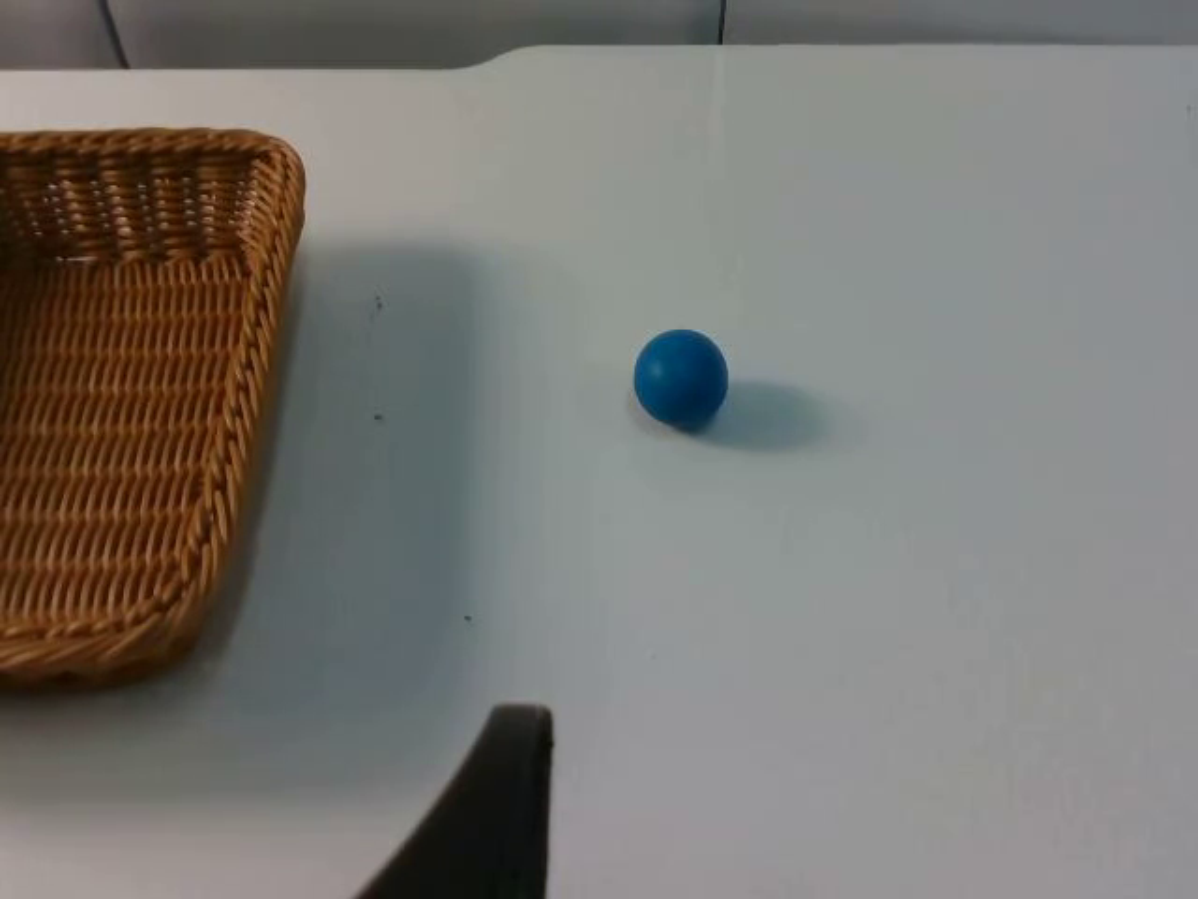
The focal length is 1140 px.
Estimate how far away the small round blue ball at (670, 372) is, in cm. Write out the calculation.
Actual span: about 4.4 cm
Opposite edges: (636, 355), (725, 400)
Span in pixels = sqrt((725 - 636)^2 + (400 - 355)^2) = 100 px
Depth = focal length * actual span / span in pixels = 1140 * 4.4 / 100 = 50.2 cm
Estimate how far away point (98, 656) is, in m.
0.40
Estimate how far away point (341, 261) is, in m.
0.60
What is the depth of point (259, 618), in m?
0.46
